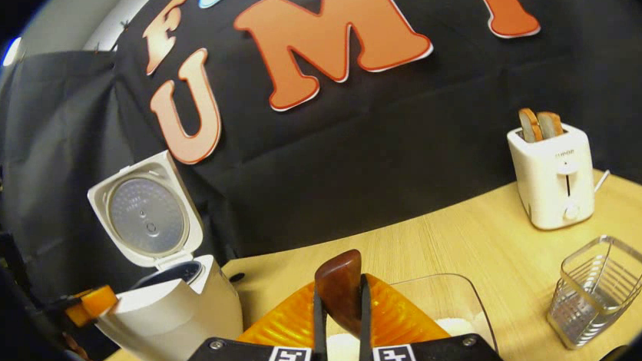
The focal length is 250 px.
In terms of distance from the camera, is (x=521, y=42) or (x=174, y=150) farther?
(x=174, y=150)

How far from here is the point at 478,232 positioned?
0.39m

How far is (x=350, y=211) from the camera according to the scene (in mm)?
603

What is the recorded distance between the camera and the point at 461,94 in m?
0.42

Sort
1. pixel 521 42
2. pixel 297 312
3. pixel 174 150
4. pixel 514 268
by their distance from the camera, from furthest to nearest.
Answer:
pixel 174 150, pixel 521 42, pixel 514 268, pixel 297 312

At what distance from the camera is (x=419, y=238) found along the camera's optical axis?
1.586 feet

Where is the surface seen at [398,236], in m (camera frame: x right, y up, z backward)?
(0.174, -0.148, -0.530)

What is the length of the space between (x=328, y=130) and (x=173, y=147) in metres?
0.47

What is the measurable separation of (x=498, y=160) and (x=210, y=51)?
75.8cm

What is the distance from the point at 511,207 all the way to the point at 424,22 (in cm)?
47.4

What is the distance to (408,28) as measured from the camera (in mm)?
382

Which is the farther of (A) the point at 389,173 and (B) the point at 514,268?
(A) the point at 389,173

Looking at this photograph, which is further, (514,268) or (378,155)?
(378,155)

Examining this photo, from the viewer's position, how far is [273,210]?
652mm

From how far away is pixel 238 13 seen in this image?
0.44m

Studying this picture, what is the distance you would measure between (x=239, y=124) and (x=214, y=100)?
0.337 ft

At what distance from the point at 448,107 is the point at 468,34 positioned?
195mm

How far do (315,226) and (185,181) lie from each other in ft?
1.40

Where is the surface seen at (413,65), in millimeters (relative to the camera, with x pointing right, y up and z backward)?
(181, 260, -417)

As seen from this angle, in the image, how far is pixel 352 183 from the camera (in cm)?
56.3

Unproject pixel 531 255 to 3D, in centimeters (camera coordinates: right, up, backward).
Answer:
(31.6, -13.5, -25.7)

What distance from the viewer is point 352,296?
11.1cm

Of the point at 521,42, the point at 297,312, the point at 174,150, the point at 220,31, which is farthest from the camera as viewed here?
the point at 174,150
